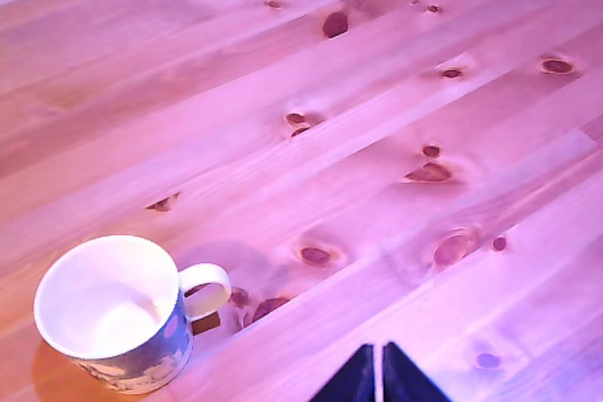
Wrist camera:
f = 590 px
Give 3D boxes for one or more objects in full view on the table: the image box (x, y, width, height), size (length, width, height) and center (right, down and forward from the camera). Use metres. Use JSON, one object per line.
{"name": "white ceramic mug", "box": [34, 235, 197, 159], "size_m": [0.094, 0.084, 0.080], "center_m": [-0.109, 0.074, 0.404]}

